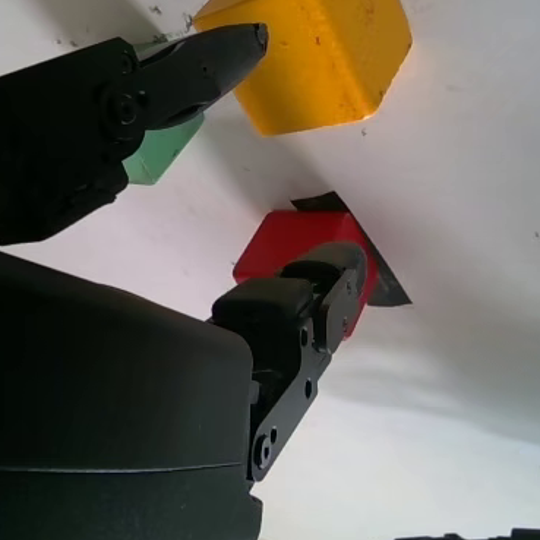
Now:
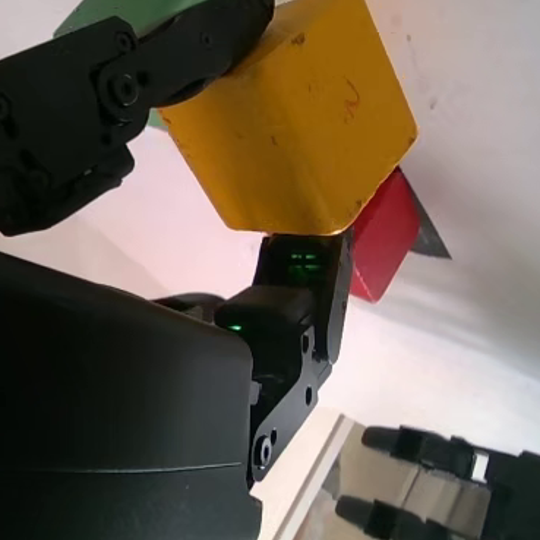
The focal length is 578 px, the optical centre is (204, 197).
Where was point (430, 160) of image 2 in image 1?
[371, 197]
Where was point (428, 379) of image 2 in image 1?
[419, 479]
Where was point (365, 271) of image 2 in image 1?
hidden
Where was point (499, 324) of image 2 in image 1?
[468, 375]
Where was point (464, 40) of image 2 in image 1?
hidden
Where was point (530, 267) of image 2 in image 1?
[478, 293]
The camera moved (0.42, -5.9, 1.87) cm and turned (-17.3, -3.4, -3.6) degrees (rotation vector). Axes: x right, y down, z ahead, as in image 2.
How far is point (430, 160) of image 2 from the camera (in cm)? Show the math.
In image 1: (371, 197)
Lens distortion: small
With the camera's turn undone = (371, 197) rotated by (17.3, 3.4, 3.6) degrees = (423, 28)
Disparity in y = 28 − 160 = -132 px
Pixels from centre = 28 − 197 = -169 px
Depth = (focal length × move down − pixels from centre × move ahead) / disparity = (578 × (-5.9) − (-169) × 1.87) / (-132) = (-3410.2 − (-316.03)) / (-132) = -3094.17 / (-132) = 23.4 cm
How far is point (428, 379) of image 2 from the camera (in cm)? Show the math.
In image 1: (419, 479)
Lens distortion: small
With the camera's turn undone = (419, 479) rotated by (17.3, 3.4, 3.6) degrees = (425, 302)
Disparity in y = 302 − 379 = -77 px
Pixels from centre = 302 − 197 = 105 px
Depth = (focal length × move down − pixels from centre × move ahead) / disparity = (578 × (-5.9) − 105 × 1.87) / (-77) = (-3410.2 − 196.35) / (-77) = -3606.55 / (-77) = 46.8 cm
